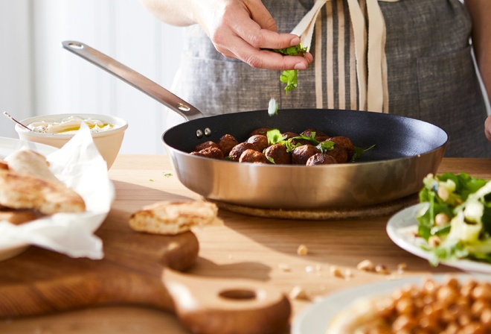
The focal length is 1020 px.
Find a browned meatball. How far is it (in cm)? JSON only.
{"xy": [210, 153], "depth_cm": 104.8}
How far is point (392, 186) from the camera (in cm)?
95.5
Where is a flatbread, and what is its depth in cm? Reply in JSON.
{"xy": [174, 217], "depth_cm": 88.0}
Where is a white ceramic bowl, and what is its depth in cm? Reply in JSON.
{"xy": [100, 139], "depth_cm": 109.4}
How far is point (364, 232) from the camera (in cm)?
95.4
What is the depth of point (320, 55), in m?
1.378
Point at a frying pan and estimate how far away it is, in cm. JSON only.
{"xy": [294, 184], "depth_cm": 93.5}
